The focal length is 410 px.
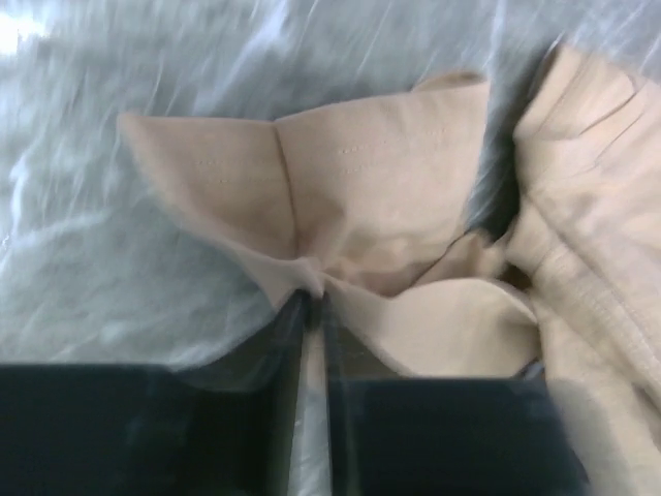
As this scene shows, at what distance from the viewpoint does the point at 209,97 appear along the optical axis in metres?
0.141

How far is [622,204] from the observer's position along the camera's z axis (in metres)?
0.201

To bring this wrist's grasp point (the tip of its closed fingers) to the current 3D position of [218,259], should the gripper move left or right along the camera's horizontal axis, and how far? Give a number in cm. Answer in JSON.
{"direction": "left", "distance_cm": 3.9}

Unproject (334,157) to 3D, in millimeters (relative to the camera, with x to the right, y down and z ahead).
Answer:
(2, -35, 150)

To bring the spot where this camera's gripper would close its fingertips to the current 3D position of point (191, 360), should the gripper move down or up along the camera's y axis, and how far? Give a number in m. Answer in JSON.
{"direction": "down", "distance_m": 0.030}

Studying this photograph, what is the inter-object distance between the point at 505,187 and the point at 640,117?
0.071 metres

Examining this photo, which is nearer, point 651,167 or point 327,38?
point 327,38

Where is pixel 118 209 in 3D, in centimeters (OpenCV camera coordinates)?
(-7.3, -1.4, 14.0)

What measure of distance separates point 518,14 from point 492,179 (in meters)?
0.081

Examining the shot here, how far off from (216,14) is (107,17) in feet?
0.108

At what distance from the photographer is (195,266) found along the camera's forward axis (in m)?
0.161

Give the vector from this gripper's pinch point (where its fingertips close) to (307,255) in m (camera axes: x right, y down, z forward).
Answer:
(-0.003, -0.016, 0.011)

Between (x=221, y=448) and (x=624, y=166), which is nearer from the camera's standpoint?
(x=221, y=448)

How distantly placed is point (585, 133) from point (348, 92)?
12.2 cm

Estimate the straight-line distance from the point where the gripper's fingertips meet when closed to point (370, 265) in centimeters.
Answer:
3.6

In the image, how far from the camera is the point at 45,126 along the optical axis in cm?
12.2

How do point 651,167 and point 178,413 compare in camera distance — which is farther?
point 651,167

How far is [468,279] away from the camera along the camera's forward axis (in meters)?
0.175

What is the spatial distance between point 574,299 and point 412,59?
0.132 metres

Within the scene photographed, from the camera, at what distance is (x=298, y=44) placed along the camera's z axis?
15.0cm

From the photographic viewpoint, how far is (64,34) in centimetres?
11.7

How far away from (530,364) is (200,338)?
16.8 cm

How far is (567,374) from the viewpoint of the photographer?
0.190m

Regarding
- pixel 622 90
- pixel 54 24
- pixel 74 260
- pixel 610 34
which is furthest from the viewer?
pixel 610 34

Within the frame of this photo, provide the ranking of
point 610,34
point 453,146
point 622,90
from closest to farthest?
point 453,146 → point 622,90 → point 610,34

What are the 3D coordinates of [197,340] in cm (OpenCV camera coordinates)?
(-5.6, 3.9, 17.3)

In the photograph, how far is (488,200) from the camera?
230mm
